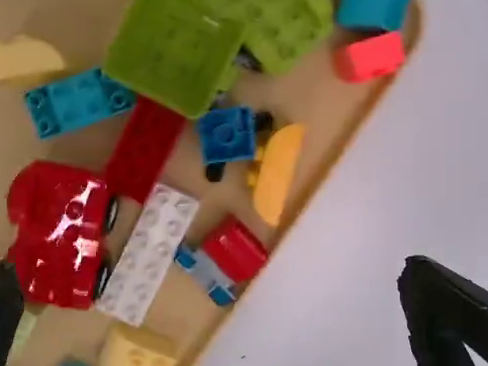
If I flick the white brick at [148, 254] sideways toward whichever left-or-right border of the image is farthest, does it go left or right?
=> Right
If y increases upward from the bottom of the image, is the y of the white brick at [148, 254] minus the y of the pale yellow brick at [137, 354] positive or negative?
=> Positive
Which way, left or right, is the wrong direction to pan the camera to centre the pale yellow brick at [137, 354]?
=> Right
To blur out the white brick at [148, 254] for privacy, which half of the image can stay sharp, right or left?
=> Right
